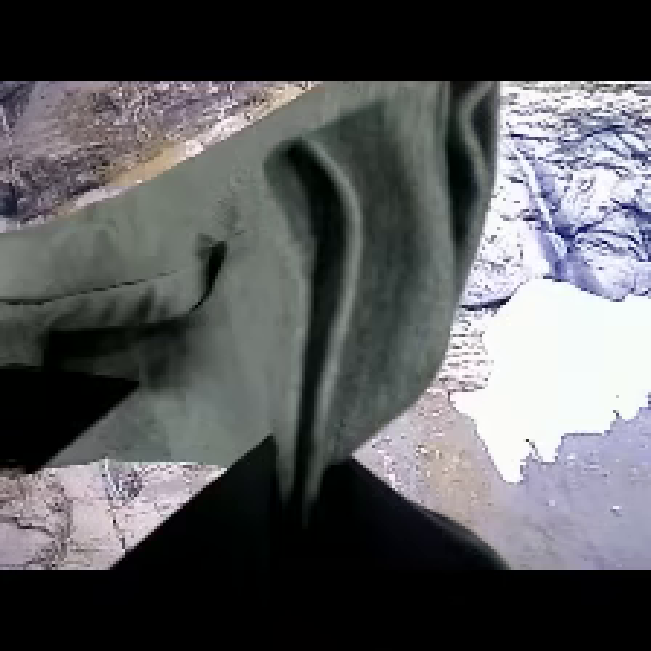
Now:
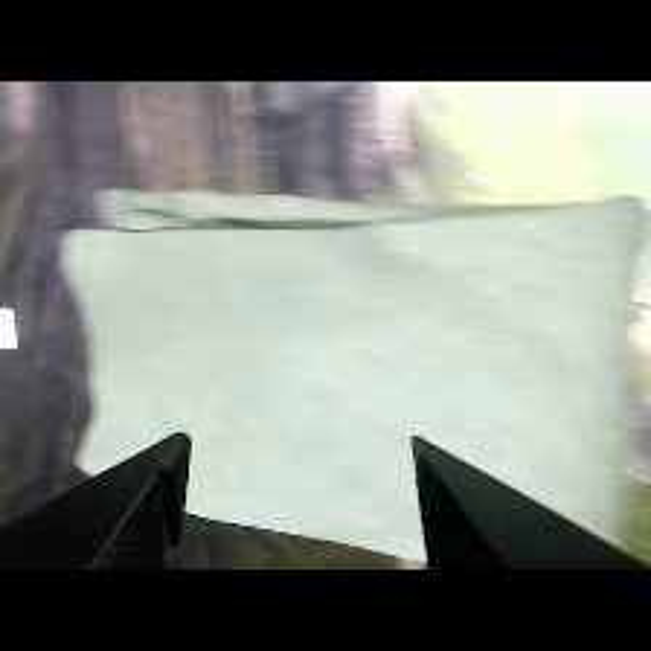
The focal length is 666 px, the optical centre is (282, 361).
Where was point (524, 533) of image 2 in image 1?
on the gripper
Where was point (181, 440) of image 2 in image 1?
on the gripper
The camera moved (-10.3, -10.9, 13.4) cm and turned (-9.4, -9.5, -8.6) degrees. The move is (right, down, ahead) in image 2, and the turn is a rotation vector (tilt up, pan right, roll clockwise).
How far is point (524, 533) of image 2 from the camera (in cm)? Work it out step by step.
In image 1: it moves with the camera, so can't triangulate
Depth ≈ 11.1 cm
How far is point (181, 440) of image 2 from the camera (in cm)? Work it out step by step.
In image 1: it moves with the camera, so can't triangulate
Depth ≈ 15.9 cm
